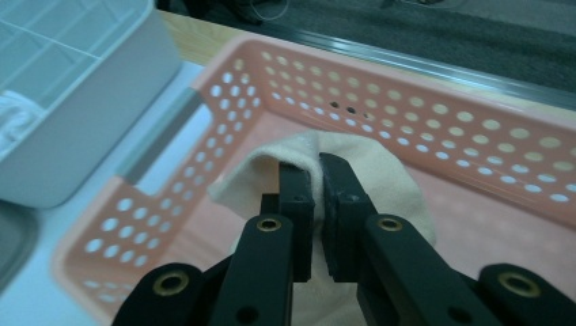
A string stretched from the pink perforated basket near x=435, y=128 to pixel x=266, y=72 would measure 5.6 inches.
The pink perforated basket near x=435, y=128 has a depth from the camera of 8.0 inches.
From where the picture was taken, pixel x=554, y=298 is about 2.1 inches away.
Pixel x=207, y=25 sits 16.4 inches from the camera.
The range from the camera to pixel x=266, y=72 is 10.1 inches.
Depth comparison of pixel x=132, y=281 and pixel x=230, y=135: the farther is pixel x=230, y=135.
The estimated distance from pixel x=207, y=25 to pixel x=554, y=298 is 17.9 inches.
In camera coordinates, pixel x=238, y=151 has a depth of 11.0 inches.
